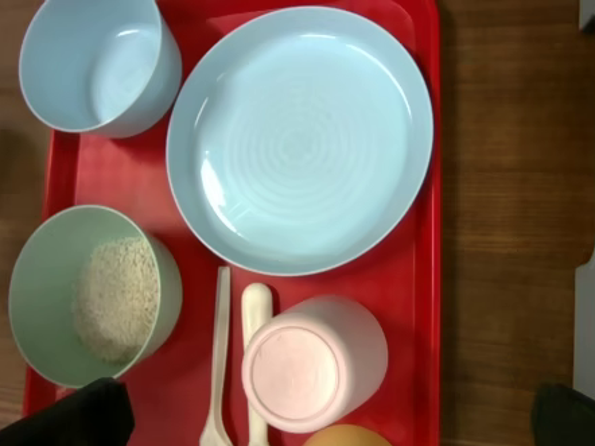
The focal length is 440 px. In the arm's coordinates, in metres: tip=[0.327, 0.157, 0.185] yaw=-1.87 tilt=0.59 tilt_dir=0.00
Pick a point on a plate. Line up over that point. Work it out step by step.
Plate: pixel (300, 132)
Where the gripper would land: (391, 335)
Offset right in the image ≈ -0.062 m
Offset up in the image ≈ 0.140 m
Image right, in the arm's axes = (cos(yaw), sin(yaw)) = (cos(-1.87), sin(-1.87)) = (-0.295, -0.956)
Image up, in the arm's axes = (-sin(yaw), cos(yaw)) = (0.956, -0.295)
Move = offset right · image right + offset up · image up = -0.062 · (-0.295, -0.956) + 0.140 · (0.956, -0.295) = (0.152, 0.018) m
Target = tip + move = (0.327, 0.157) + (0.152, 0.018) = (0.479, 0.175) m
Distance to move = √(0.152² + 0.018²) = 0.153 m
Lined up before the move (within 0.02 m)? 0.153 ≥ 0.02, so no
